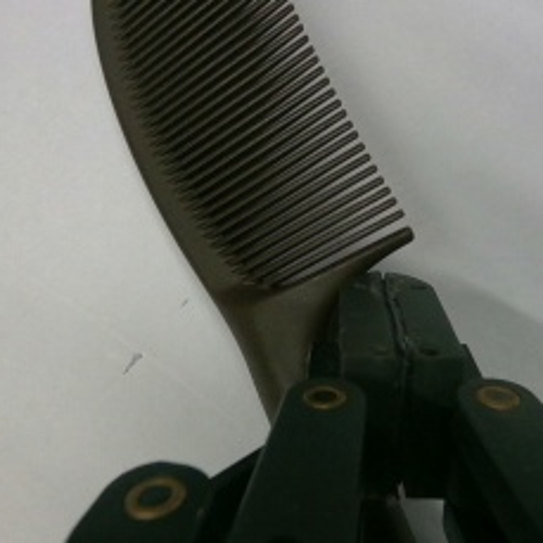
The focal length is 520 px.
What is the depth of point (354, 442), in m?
0.06
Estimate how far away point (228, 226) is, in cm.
9.6
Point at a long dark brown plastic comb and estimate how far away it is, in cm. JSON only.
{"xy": [280, 212], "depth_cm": 9.4}
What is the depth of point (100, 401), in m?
0.12
